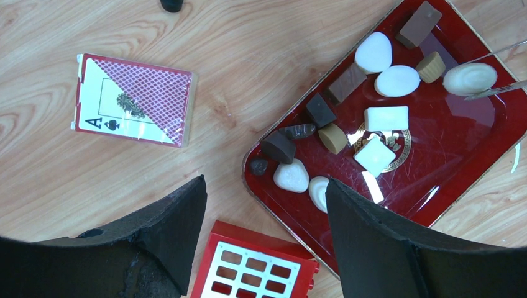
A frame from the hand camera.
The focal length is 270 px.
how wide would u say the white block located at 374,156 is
28 millimetres
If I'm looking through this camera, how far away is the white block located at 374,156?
236 millimetres
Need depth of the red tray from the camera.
256 millimetres
